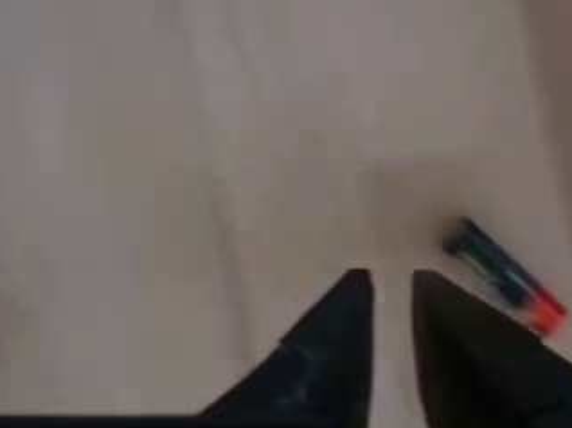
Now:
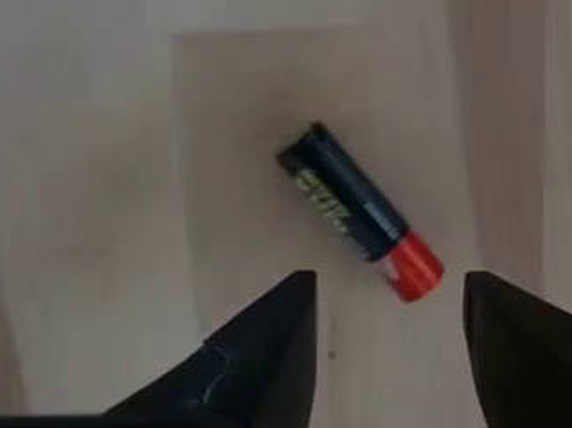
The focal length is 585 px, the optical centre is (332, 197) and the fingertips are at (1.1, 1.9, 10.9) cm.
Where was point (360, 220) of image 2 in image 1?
[506, 283]
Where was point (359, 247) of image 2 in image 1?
[507, 301]
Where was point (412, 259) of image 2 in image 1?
[546, 307]
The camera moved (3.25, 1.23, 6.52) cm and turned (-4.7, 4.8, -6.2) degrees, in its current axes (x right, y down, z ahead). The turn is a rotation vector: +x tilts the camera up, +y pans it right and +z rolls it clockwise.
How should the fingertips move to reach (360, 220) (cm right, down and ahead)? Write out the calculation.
Match in image 1: (506, 283)
Lens distortion: small
Without the rotation = (506, 283) rotated by (4.7, -4.8, 6.2) degrees = (445, 248)
Shift in x = 445 - 360 = 85 px
Pixels from centre = 445 - 332 = 113 px
Depth = (focal length * move right - pixels from centre * move ahead) / shift = (585 * 3.25 - 113 * 6.52) / 85 = (1901.25 - 736.76) / 85 = 1164.49 / 85 = 13.7 cm
Right of the camera = (x - centre x) * depth / focal length = (360 - 332) * 13.7 / 585 = 0.7 cm
Down from the camera = (y - centre y) * depth / focal length = (220 - 197) * 13.7 / 585 = 0.5 cm
Offset = (right, down, depth) - fingertips = (0.7, 0.5, 13.7) - (1.1, 1.9, 10.9) = (-0.4, -1.4, 2.8) cm
Between the fingers? no
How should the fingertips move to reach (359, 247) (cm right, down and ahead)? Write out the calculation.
Match in image 1: (507, 301)
Lens distortion: small
Without the rotation = (507, 301) rotated by (4.7, -4.8, 6.2) degrees = (444, 266)
Shift in x = 444 - 359 = 85 px
Pixels from centre = 444 - 332 = 112 px
Depth = (focal length * move right - pixels from centre * move ahead) / shift = (585 * 3.25 - 112 * 6.52) / 85 = (1901.25 - 730.24) / 85 = 1171.01 / 85 = 13.8 cm
Right of the camera = (x - centre x) * depth / focal length = (359 - 332) * 13.8 / 585 = 0.6 cm
Down from the camera = (y - centre y) * depth / focal length = (247 - 197) * 13.8 / 585 = 1.2 cm
Offset = (right, down, depth) - fingertips = (0.6, 1.2, 13.8) - (1.1, 1.9, 10.9) = (-0.5, -0.7, 2.9) cm
Between the fingers? no
